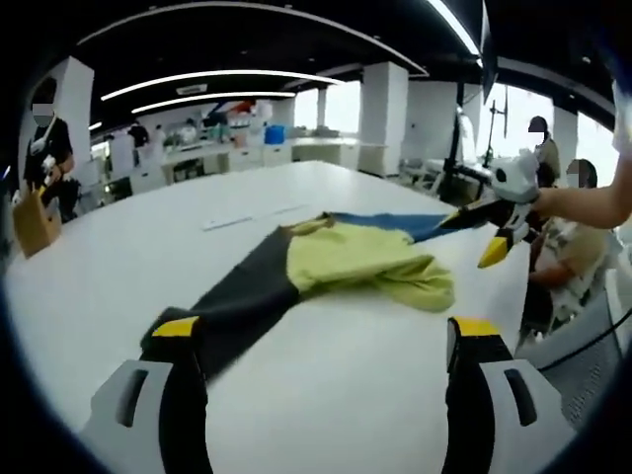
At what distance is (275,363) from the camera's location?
184 mm

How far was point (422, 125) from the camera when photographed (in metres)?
4.045

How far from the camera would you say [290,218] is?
0.497 metres

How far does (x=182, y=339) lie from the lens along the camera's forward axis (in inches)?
2.61

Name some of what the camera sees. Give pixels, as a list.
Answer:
- tabletop (127, 258)

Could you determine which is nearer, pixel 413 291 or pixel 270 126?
pixel 413 291

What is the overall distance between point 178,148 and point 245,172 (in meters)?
4.401

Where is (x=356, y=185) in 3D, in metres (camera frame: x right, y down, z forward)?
(0.125, -0.183, 0.792)

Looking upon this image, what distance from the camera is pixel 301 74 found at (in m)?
4.319

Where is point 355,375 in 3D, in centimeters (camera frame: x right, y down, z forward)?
(3.2, 14.6, 17.5)

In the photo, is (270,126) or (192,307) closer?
(192,307)

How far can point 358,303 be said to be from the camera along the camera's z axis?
26.9 centimetres

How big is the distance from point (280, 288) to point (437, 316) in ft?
0.725

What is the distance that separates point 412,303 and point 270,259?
0.782 ft

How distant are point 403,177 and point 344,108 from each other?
2.986 metres

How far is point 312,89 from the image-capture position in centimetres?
550.8

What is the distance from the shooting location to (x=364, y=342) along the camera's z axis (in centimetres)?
21.3
